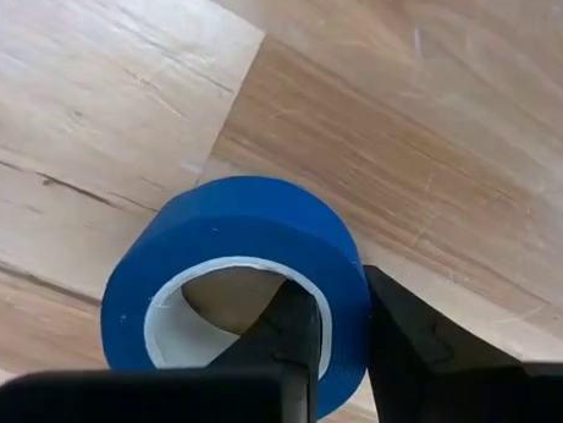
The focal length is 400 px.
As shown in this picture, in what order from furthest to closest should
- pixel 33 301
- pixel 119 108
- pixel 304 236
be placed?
1. pixel 33 301
2. pixel 119 108
3. pixel 304 236

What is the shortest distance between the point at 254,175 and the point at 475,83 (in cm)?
5.9

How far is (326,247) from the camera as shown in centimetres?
8.1

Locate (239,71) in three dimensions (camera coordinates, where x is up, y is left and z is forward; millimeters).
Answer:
(34, 10, 96)

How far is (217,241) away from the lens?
0.081 metres

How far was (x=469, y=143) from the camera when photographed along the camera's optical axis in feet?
0.322

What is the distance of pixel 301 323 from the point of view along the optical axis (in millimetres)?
72

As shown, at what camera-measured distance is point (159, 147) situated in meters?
0.106

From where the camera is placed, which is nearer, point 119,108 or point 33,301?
point 119,108

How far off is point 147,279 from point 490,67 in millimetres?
92

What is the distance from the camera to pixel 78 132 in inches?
4.17

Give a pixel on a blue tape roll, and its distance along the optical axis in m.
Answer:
[232, 280], 0.107 m

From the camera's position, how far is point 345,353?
89 mm

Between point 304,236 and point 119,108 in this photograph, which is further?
point 119,108

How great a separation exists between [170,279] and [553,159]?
99mm

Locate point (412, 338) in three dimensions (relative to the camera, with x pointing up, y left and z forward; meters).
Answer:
(-0.021, -0.022, 0.065)

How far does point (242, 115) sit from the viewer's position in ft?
0.329

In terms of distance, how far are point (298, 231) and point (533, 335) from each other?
0.309 ft
